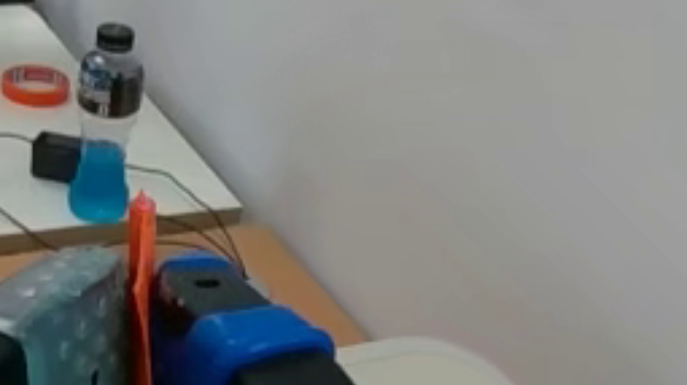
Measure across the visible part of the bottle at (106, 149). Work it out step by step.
Physical span ≈ 22.4 cm
Endpoints: (101, 222), (115, 26)
Span in pixels = sqrt((115 - 101)^2 + (222 - 26)^2) = 196 px
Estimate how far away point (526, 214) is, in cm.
88.5
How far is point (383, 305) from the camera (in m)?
1.079
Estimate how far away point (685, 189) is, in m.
0.745
